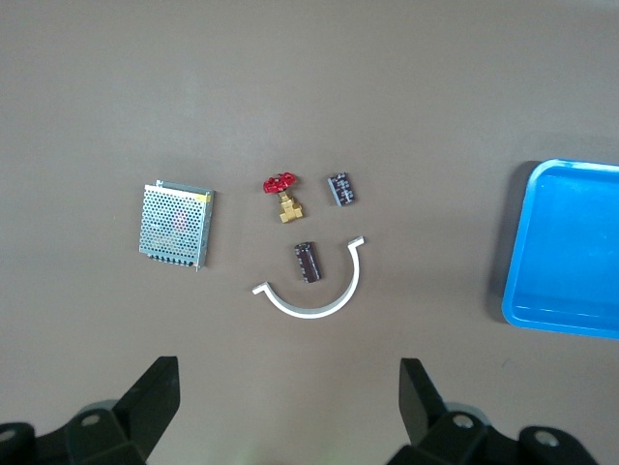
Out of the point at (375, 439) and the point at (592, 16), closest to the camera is the point at (592, 16).
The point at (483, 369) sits 64.1 cm from the camera.
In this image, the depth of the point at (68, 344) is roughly 67.8 cm.
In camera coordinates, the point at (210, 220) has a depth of 62.2 cm.
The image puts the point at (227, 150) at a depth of 60.2 cm.
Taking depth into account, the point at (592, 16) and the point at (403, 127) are 30.5 cm apart.
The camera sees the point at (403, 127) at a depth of 58.0 cm.
